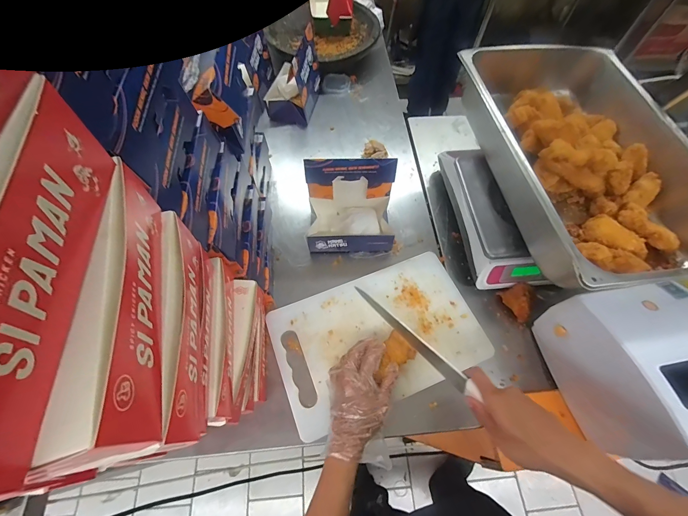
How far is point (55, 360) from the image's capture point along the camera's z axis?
5.53 inches

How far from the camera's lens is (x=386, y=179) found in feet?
1.89

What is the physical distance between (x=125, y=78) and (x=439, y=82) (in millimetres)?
1716

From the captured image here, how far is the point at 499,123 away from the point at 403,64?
5.420 feet

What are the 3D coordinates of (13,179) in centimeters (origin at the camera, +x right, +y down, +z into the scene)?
(-13.5, -3.2, 12.3)

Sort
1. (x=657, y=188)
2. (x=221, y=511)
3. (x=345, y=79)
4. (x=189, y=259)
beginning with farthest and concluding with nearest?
(x=221, y=511) → (x=345, y=79) → (x=657, y=188) → (x=189, y=259)

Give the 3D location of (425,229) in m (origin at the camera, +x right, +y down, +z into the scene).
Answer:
(0.180, -0.063, 0.663)

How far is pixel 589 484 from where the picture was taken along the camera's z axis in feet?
0.98

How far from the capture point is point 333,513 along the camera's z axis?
0.36m

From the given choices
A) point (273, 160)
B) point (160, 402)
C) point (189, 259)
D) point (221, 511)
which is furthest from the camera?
point (221, 511)

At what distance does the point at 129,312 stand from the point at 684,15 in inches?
115.00

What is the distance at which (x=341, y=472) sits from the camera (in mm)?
403

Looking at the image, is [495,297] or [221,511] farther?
[221,511]

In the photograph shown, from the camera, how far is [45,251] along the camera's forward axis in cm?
13.7

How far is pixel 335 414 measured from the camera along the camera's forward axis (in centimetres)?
46.6

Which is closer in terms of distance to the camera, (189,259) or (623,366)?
(189,259)

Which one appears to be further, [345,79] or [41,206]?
[345,79]

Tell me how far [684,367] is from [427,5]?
161.0 cm

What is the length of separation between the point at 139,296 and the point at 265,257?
1.251 feet

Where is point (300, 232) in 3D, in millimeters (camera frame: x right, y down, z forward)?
(-97, -58, 669)

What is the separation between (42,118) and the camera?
5.64 inches

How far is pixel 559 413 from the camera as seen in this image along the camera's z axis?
1.614ft

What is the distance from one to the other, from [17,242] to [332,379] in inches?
17.10
